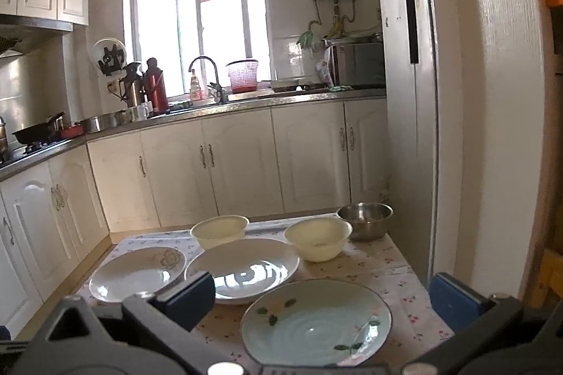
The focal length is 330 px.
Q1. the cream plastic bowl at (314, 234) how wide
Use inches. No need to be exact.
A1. ~4 in

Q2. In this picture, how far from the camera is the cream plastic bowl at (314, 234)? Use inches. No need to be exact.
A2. ~21 in

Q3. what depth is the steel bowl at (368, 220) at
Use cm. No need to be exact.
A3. ~56 cm

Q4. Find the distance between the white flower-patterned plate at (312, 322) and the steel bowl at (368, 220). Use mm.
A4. ~244 mm

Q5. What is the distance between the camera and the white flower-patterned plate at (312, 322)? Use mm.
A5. ~352 mm

